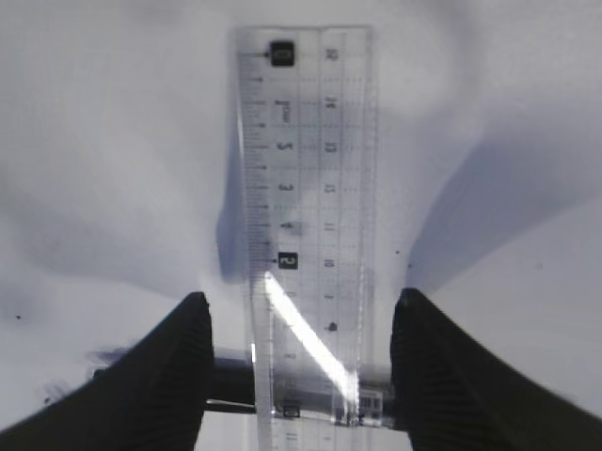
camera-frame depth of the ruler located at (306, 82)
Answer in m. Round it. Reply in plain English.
In this image, the depth of the ruler is roughly 0.10 meters.
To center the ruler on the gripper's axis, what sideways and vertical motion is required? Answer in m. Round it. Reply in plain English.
In the wrist camera view, aligning the jaws with the ruler takes a move of 0.00 meters to the right and 0.06 meters up.
